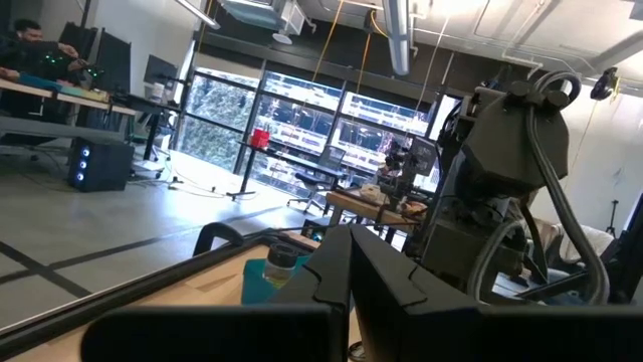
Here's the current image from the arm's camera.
Query: Tell me the distance from the viewpoint to the point at (551, 41). [meters]
Result: 3.64 m
Query: Please report the distance between the lens and the point at (125, 241). [meters]
Result: 2.40 m
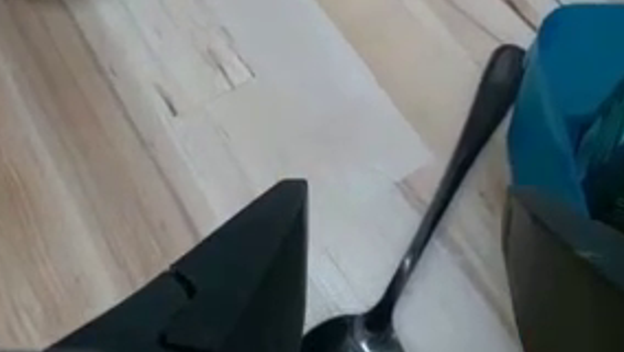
Query: Tell me the distance from the viewpoint to the point at (491, 69). [meters]
Result: 0.31 m
Query: Please report the distance between the lens and the point at (552, 258). [meters]
Result: 0.09 m
